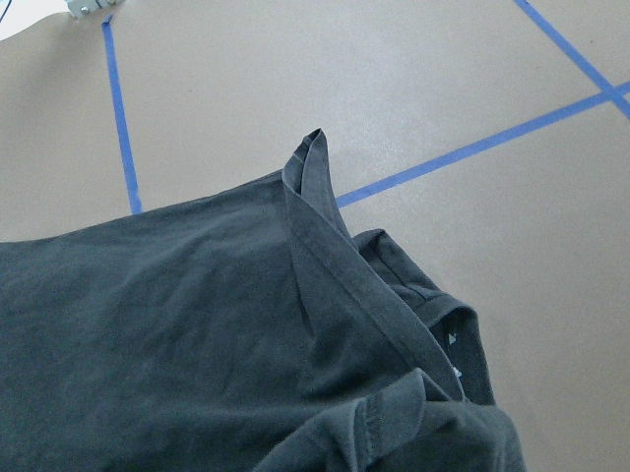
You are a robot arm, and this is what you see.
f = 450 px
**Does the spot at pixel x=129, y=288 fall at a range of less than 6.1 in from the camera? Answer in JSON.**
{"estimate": false}

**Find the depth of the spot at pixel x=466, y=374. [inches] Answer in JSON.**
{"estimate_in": 10.8}

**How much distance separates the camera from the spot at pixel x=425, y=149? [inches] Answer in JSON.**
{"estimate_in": 14.5}

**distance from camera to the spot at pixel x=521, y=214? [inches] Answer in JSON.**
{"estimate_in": 12.8}

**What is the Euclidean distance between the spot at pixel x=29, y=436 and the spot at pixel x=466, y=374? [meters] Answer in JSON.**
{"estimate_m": 0.289}

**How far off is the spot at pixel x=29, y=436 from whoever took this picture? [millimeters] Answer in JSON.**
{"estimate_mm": 304}

